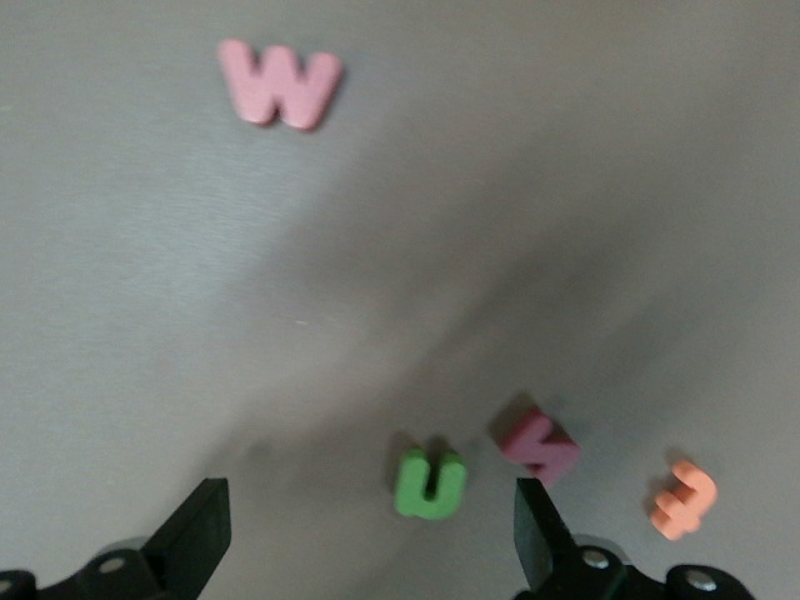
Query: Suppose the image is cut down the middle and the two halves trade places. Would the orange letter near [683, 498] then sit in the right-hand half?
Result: no
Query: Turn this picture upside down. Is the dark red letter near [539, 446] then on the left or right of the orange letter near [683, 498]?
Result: right
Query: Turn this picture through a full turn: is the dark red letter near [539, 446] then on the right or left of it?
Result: right
